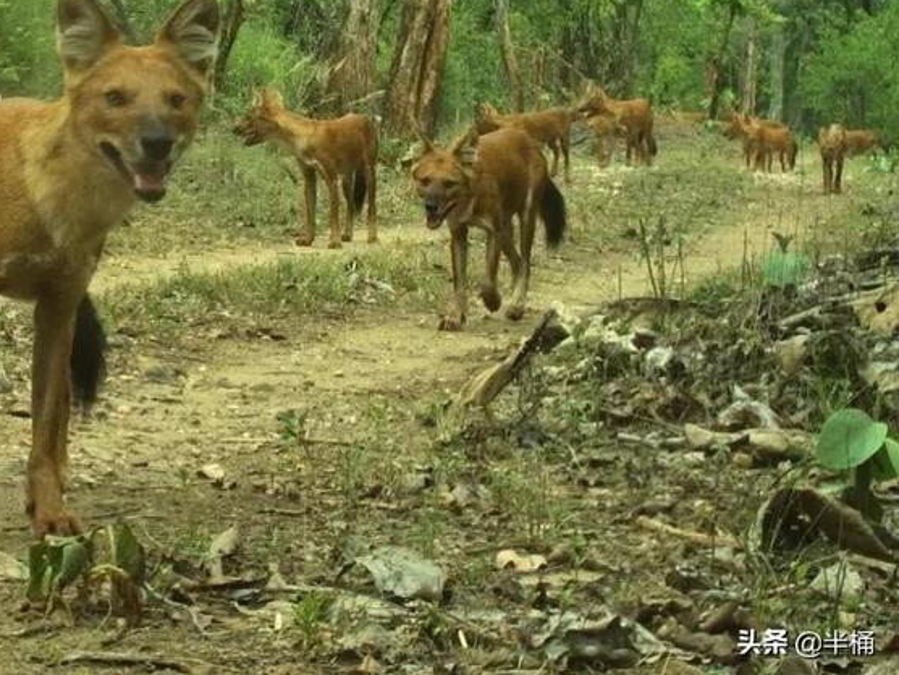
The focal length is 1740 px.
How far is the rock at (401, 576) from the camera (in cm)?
439.1
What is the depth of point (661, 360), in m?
6.766
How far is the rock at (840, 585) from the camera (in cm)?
435.9
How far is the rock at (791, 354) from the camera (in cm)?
648.0
